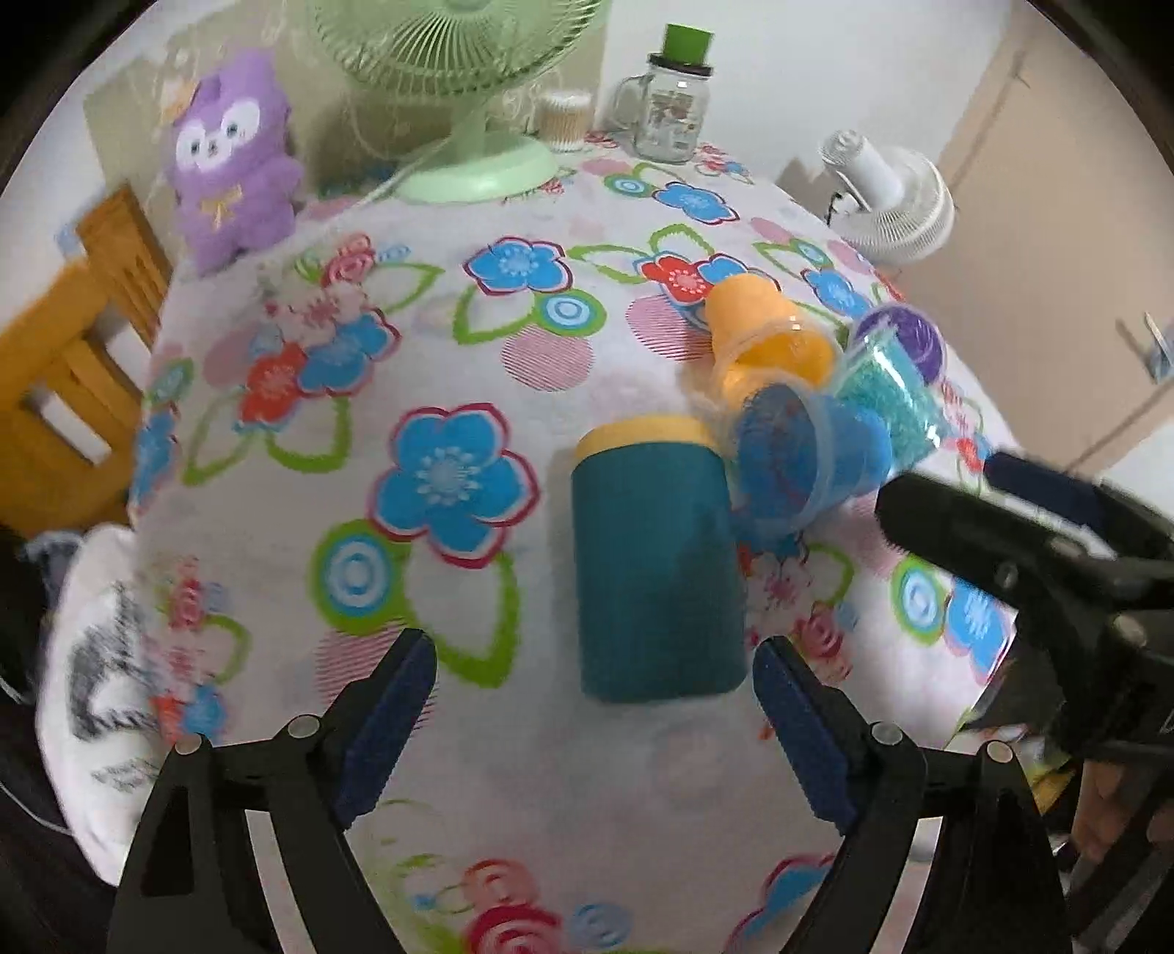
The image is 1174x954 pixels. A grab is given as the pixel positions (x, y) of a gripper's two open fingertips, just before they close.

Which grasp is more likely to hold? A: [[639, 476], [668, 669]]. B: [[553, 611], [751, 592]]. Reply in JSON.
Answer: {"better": "B", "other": "too_narrow"}

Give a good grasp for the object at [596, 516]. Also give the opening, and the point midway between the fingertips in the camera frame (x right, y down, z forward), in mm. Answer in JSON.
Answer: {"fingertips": [[551, 574], [745, 560]], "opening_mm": 85, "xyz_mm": [26, 23, 186]}

